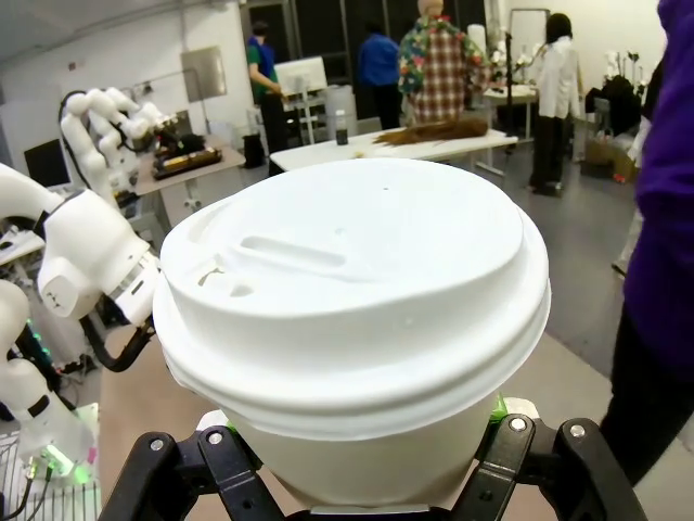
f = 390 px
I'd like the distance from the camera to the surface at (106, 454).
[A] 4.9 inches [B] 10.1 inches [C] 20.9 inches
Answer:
[C]
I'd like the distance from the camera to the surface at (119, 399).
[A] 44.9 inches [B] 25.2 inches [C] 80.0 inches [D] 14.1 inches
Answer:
[B]
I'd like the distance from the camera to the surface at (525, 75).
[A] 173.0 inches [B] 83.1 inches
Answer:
[A]
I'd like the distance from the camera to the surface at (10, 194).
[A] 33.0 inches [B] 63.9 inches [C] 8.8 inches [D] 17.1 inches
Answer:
[D]
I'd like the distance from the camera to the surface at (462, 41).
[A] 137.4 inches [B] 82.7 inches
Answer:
[B]
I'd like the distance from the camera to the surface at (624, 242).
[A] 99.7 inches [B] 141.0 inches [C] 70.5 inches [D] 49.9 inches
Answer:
[A]
